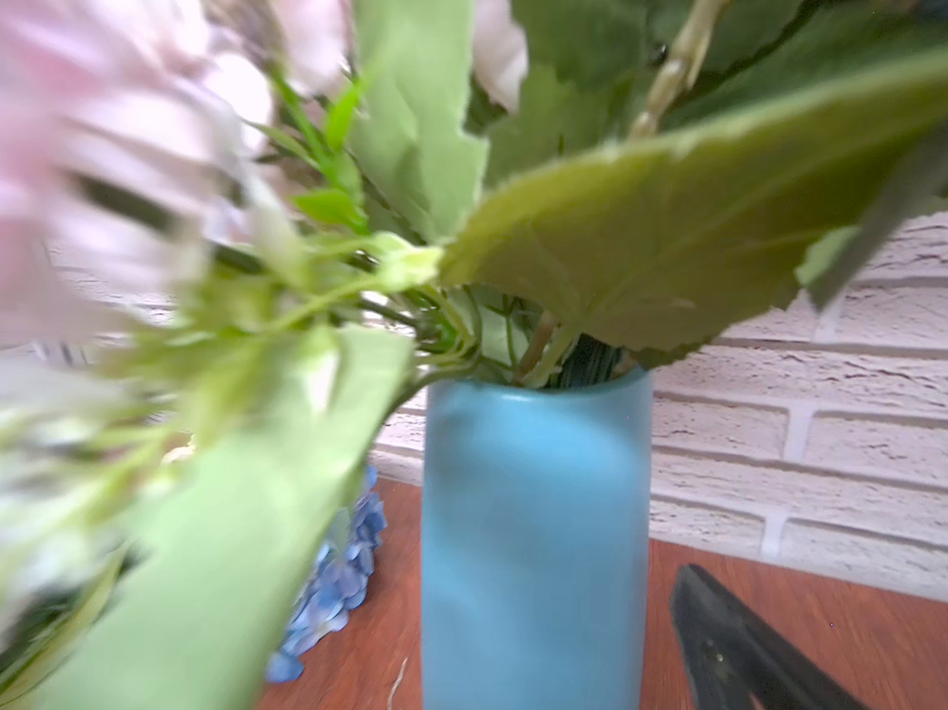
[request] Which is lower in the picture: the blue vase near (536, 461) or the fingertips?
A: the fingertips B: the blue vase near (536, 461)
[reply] A: the fingertips
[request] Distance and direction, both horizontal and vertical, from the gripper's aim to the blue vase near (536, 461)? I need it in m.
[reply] right: 0.019 m; up: 0.016 m
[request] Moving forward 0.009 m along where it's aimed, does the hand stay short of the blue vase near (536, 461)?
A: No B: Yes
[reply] B: Yes
